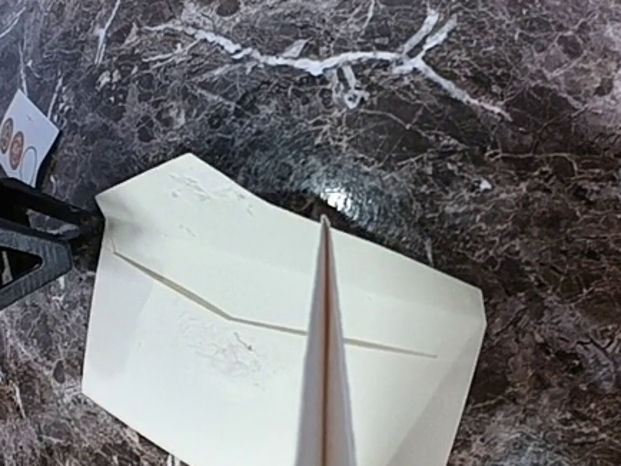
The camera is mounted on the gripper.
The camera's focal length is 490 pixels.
Operator: What distance separates the envelope seen at (x=222, y=369) from the spot at (x=374, y=313) in inches? No need to be exact. Return JSON.
Robot: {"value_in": 3}
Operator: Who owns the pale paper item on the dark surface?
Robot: The photo doesn't show who owns it, so I can't tell.
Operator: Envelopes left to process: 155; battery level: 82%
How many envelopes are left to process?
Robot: There are 155 envelopes left to process.
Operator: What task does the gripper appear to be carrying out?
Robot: handling an envelope
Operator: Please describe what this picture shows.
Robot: A cream-coloured envelope lies on a dark marbled surface with pale veins, with a black gripper part at the left edge and a pale, pointed object rising in front of it.
Operator: In this picture, how far from the camera is the spot at (x=374, y=313) in inches? No need to be exact. Return JSON.
Robot: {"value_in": 7}
